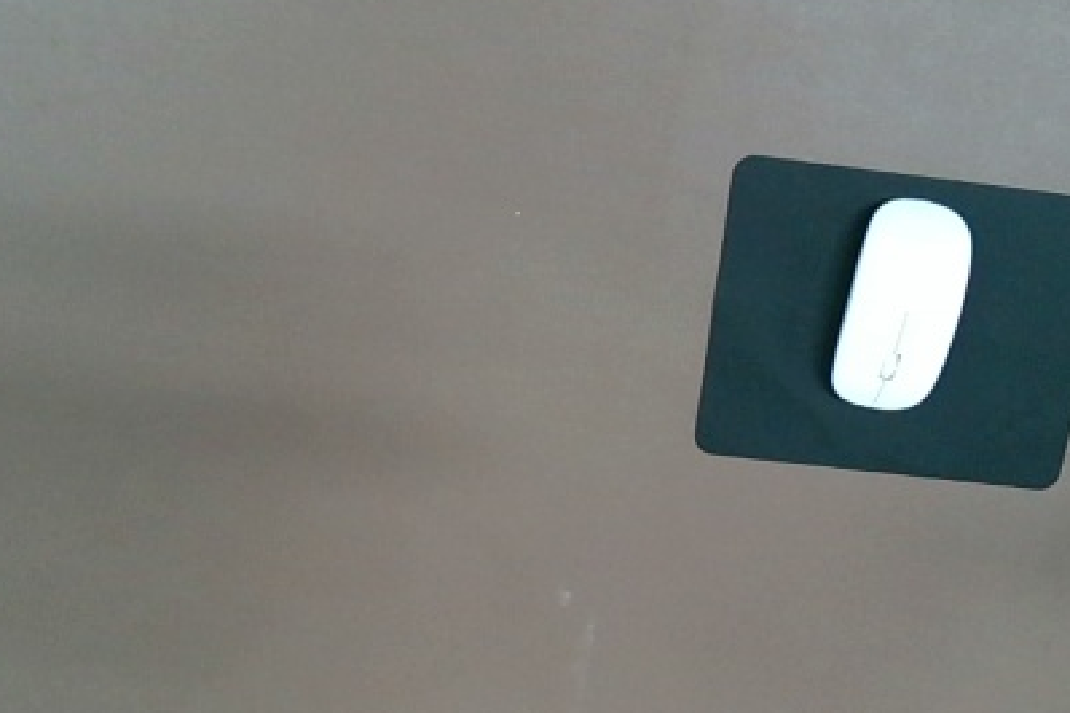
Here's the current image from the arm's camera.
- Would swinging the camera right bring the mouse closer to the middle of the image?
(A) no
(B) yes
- B
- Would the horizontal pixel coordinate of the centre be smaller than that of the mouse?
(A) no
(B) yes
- B
